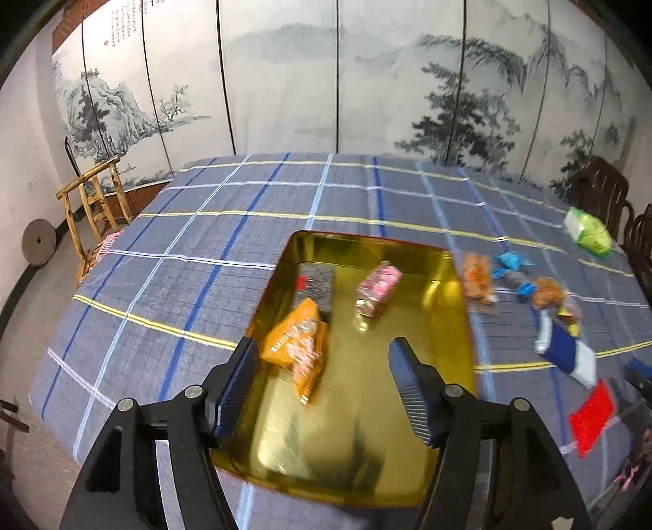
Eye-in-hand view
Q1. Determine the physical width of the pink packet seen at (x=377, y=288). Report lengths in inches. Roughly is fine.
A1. Best guess: 1 inch.

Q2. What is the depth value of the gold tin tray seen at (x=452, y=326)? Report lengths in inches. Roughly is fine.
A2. The gold tin tray seen at (x=452, y=326) sits about 8 inches away.

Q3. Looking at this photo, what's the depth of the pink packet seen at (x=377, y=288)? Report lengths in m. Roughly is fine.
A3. Estimated at 0.23 meters.

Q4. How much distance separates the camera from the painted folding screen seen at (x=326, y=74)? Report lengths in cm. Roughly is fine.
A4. 76 centimeters or so.

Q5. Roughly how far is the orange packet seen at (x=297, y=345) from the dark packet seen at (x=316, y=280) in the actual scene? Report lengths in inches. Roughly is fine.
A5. Somewhere around 3 inches.

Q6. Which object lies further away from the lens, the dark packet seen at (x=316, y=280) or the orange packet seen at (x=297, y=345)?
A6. The dark packet is the farther one.

